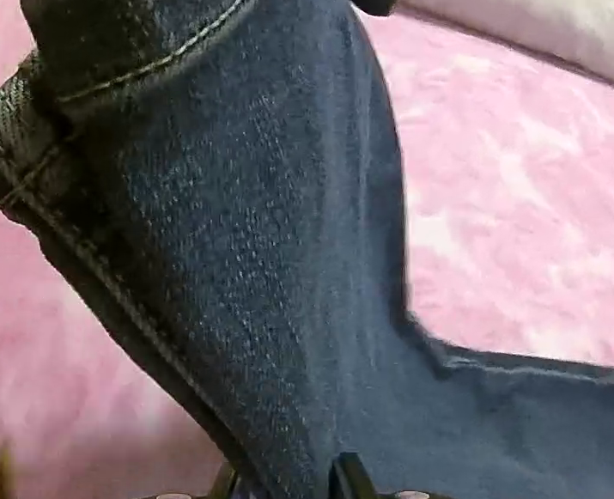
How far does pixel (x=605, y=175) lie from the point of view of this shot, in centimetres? 56.2 centimetres
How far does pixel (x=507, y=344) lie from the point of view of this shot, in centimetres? 37.9 centimetres
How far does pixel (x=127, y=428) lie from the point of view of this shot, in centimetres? 27.5 centimetres
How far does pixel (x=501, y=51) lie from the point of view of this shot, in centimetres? 70.9 centimetres
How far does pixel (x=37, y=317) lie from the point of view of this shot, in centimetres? 30.4 centimetres
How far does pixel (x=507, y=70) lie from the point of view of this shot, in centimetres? 67.2 centimetres
